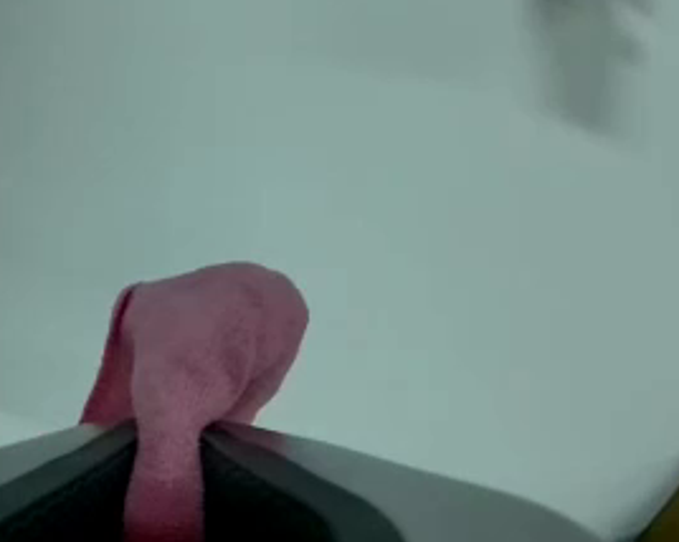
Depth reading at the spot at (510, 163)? 319 mm
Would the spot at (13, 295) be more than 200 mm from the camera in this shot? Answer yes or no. Yes
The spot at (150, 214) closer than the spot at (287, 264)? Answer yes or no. Yes
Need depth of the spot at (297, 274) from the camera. 301 mm
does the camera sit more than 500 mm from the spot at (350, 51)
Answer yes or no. No
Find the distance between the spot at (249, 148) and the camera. 255 mm
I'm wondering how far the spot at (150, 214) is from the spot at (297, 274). 122 mm
